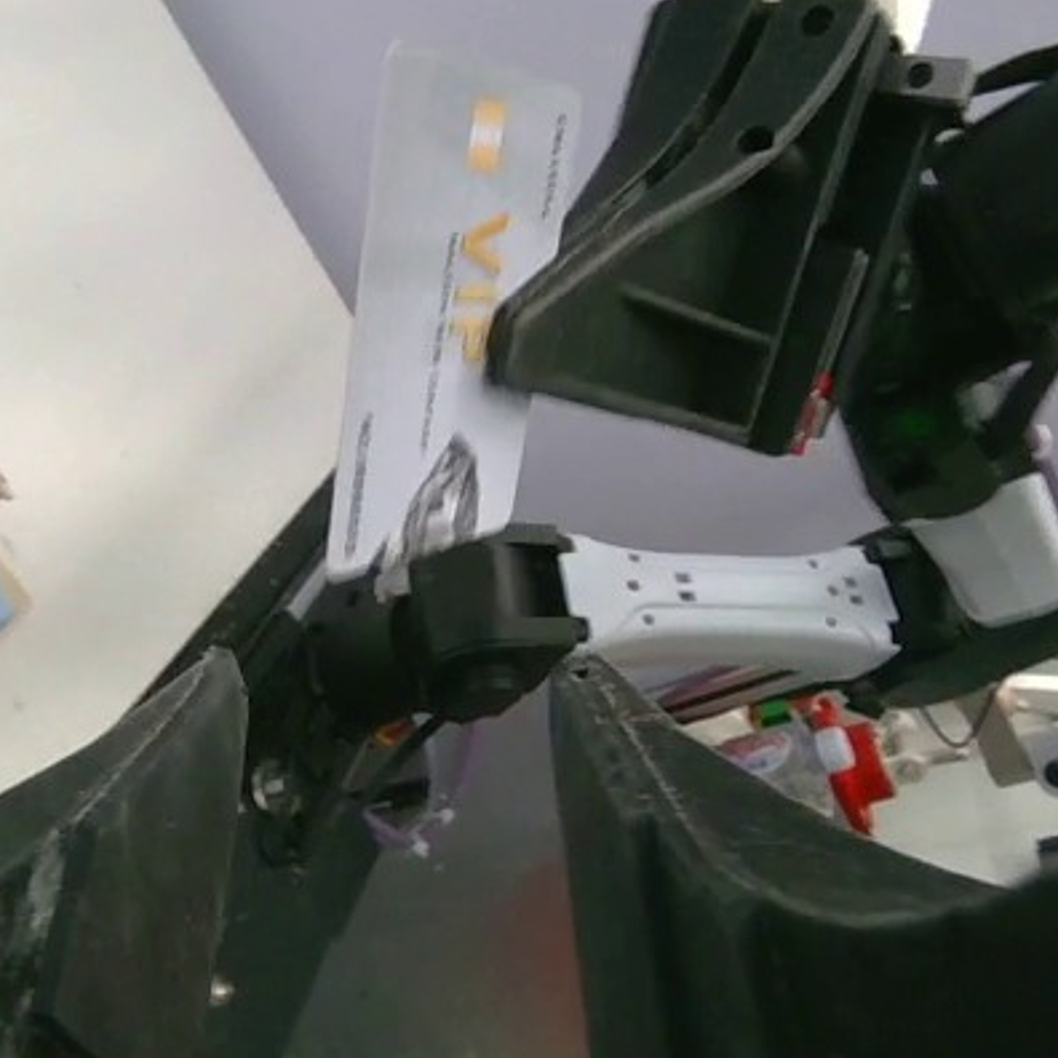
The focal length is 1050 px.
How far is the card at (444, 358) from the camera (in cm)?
18.3
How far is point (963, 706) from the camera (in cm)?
84.2
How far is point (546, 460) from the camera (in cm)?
81.8
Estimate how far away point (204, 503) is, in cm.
54.2
